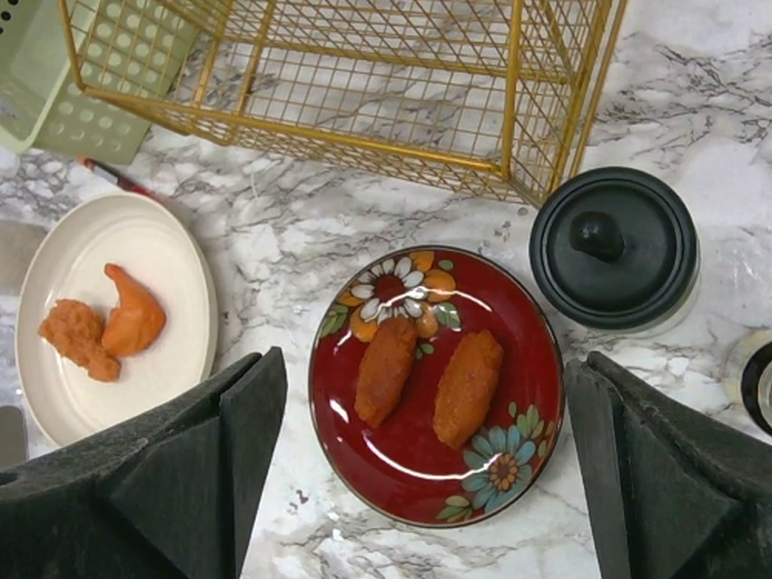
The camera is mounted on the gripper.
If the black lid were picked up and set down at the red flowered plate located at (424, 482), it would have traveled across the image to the left.
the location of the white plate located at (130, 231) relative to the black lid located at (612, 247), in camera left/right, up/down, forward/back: 302 mm left, 29 mm up and 266 mm forward
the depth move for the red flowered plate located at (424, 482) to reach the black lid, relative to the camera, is closer
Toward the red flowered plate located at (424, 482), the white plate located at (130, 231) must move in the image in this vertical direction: down.
